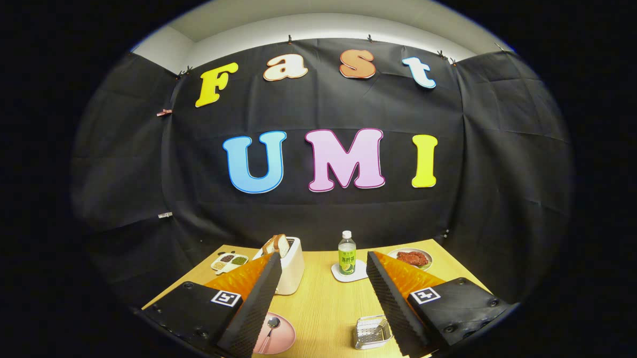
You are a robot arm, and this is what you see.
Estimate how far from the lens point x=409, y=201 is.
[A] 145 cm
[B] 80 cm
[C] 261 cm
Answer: B
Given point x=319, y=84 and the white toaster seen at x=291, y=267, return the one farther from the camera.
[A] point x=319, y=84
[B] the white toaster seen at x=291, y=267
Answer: A
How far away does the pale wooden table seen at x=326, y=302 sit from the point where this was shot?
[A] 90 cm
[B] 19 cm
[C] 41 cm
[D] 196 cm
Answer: C
